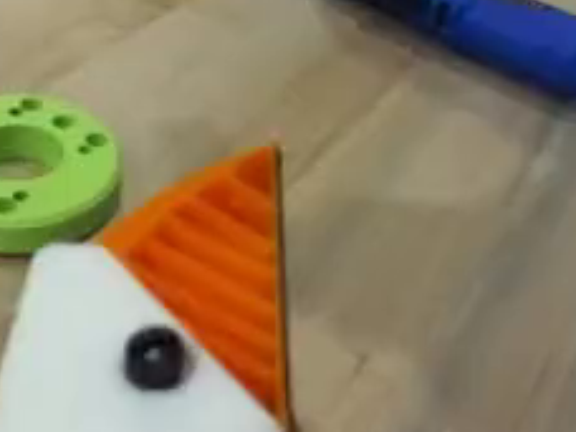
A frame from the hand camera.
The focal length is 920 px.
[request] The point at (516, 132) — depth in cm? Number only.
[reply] 50.8
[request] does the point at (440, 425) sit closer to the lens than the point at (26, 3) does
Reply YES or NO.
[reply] YES
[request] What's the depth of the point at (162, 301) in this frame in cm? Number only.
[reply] 15.1
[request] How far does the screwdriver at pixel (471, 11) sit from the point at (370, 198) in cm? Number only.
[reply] 15.7
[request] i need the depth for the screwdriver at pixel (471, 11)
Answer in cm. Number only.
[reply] 53.1
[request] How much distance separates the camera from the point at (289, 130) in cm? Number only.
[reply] 47.4
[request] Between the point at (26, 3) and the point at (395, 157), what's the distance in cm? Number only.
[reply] 23.0
